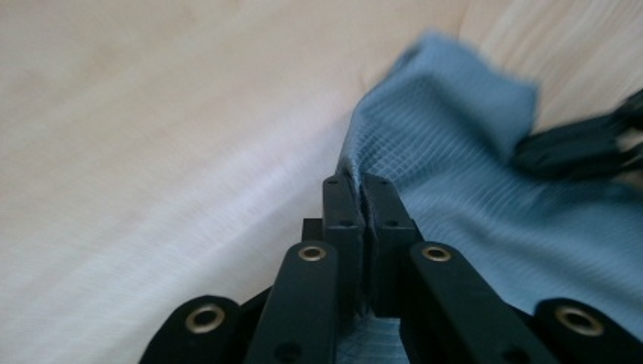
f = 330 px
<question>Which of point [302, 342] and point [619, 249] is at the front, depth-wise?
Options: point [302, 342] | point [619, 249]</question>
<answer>point [302, 342]</answer>
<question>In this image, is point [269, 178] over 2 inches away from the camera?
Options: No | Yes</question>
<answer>Yes</answer>
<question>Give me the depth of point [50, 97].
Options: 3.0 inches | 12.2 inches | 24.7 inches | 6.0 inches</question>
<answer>6.0 inches</answer>
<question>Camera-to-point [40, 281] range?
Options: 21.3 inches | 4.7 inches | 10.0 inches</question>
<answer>4.7 inches</answer>
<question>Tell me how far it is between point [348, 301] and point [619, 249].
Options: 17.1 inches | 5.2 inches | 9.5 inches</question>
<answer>5.2 inches</answer>
